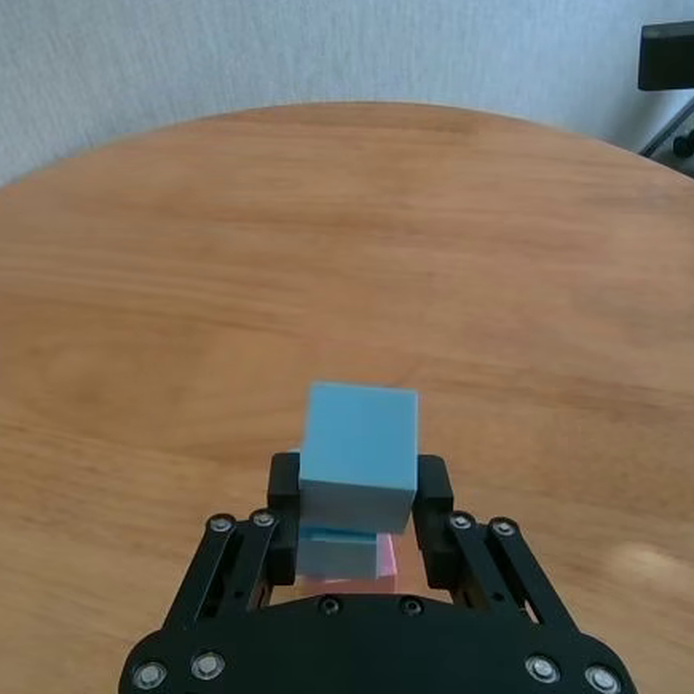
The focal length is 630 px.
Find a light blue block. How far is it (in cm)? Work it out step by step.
Pixel: (359, 453)
Edge pixels: (354, 530), (365, 387)
Span in the image = sqrt((365 - 354)^2 + (530 - 387)^2) = 143 px
Real span: about 4.0 cm
Depth = focal length * real span / span in the image = 630 * 4.0 / 143 = 17.6 cm
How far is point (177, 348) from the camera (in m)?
0.319
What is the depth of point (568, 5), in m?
0.934
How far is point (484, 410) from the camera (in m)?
0.276
